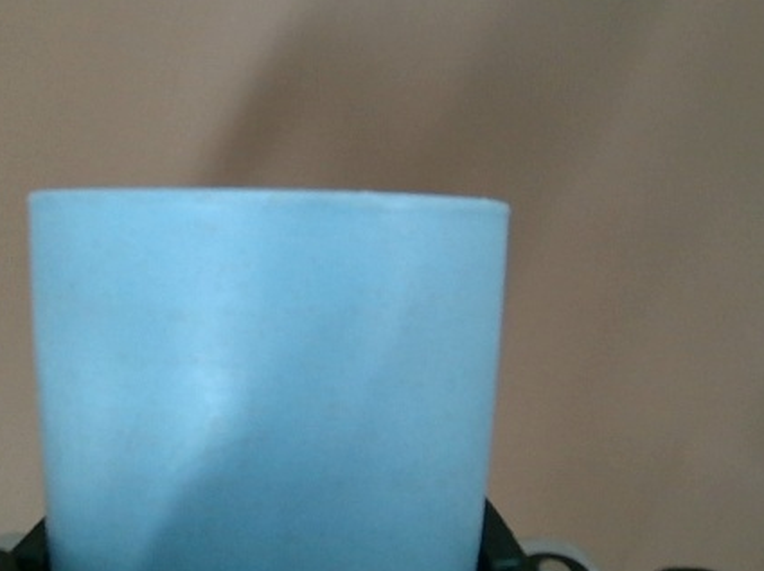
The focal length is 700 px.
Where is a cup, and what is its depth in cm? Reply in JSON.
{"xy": [266, 363], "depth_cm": 11.1}
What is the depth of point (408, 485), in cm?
12.2
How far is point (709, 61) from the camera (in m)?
0.534
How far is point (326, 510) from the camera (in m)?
0.118
